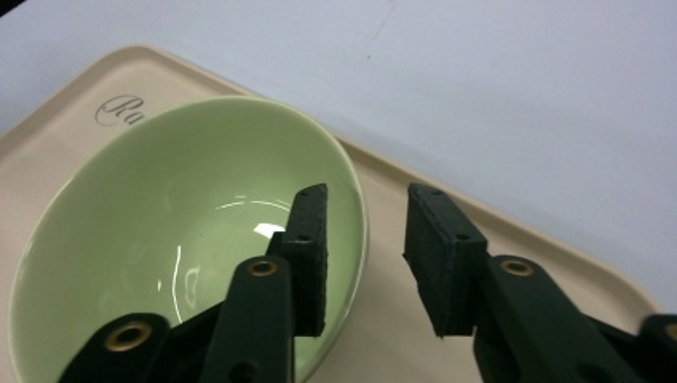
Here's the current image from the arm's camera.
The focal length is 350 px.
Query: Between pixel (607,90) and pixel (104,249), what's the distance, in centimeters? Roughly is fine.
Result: 25
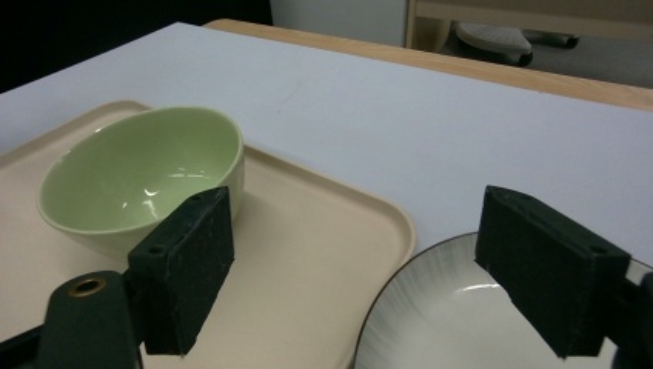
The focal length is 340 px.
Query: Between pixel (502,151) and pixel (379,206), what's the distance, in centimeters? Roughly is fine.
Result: 13
